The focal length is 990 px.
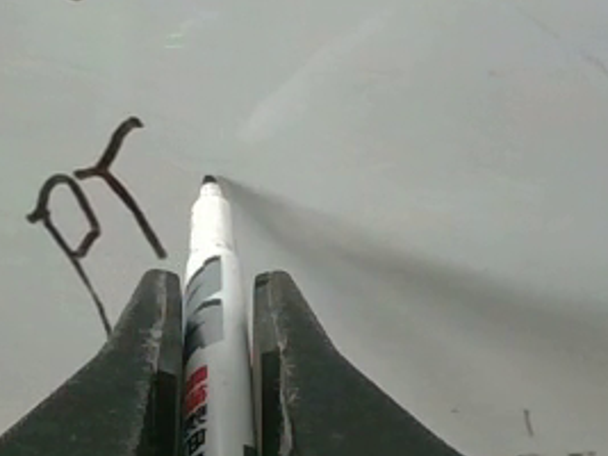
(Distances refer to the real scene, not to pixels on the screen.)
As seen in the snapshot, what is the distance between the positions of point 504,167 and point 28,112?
0.101m

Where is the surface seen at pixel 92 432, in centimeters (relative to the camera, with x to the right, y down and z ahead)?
(-2.1, 2.0, 9.9)

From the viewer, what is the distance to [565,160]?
17.8 centimetres

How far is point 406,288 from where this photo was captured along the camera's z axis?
0.208 metres

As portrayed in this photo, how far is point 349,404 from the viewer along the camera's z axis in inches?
4.27

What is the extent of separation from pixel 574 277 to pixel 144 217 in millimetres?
91

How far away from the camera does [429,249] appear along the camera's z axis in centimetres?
20.0

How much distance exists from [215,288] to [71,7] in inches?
2.92

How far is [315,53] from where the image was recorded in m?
0.180

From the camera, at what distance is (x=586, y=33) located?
163 mm

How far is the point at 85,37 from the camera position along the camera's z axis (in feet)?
0.634

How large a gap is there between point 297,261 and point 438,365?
0.039 m

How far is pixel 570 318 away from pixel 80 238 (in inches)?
4.31

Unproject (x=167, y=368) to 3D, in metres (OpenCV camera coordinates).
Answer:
(-0.017, 0.017, 0.122)

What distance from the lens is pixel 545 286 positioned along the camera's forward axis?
0.197 meters

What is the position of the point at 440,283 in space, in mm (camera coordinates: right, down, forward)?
(27, 11, 205)

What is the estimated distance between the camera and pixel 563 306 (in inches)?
7.80
